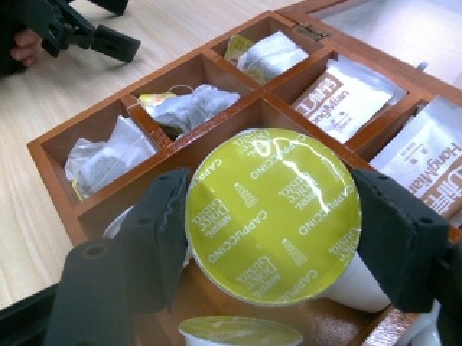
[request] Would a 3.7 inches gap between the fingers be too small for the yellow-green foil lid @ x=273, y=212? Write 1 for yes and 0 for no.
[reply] 0
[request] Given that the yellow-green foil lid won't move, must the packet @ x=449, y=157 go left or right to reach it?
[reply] left
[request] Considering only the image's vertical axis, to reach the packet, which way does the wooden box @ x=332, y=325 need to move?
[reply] up
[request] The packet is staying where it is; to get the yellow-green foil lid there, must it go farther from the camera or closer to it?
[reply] farther
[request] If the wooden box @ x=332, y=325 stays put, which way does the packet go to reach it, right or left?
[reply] left
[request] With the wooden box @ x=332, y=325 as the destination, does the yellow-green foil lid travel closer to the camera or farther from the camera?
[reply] farther
